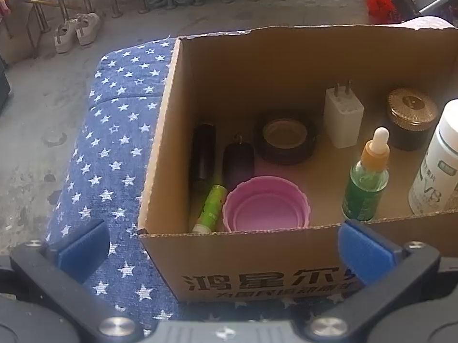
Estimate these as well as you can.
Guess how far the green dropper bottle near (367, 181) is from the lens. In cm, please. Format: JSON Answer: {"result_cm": 28.5}
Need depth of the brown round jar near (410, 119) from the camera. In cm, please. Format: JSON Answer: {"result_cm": 35.2}
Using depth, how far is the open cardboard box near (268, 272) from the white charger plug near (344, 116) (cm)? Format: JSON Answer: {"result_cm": 19.7}
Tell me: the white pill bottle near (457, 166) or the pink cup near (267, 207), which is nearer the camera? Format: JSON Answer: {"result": "white pill bottle"}
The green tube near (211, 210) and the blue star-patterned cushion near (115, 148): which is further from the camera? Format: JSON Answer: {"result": "blue star-patterned cushion"}
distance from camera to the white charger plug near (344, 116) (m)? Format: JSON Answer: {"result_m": 0.361}
